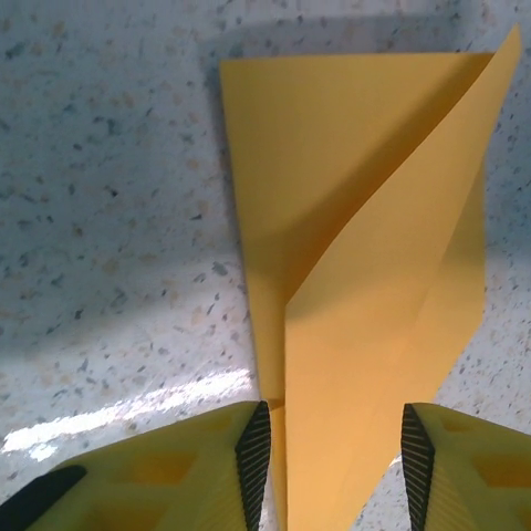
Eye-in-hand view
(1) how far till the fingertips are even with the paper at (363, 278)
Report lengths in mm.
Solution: 42 mm
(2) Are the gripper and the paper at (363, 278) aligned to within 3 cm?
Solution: Yes
